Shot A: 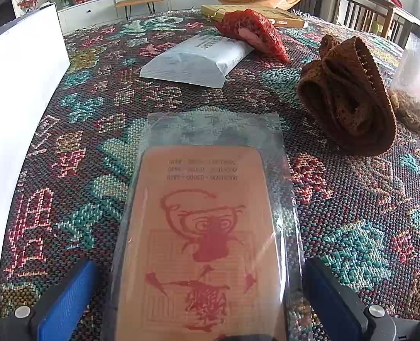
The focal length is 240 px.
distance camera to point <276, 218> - 4.7 inches.
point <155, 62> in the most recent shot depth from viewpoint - 8.4 inches.
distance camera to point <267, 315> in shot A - 3.1 inches.
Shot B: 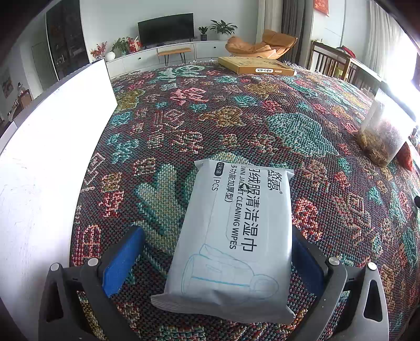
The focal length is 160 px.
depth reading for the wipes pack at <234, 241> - 3.2 inches.
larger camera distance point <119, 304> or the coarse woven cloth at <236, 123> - The coarse woven cloth at <236, 123>.
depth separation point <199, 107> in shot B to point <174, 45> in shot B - 60.6 inches.
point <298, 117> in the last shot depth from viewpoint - 8.0 inches.
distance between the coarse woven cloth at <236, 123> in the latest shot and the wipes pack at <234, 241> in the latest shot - 5.8 inches.
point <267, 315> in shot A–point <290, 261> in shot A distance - 1.3 inches.
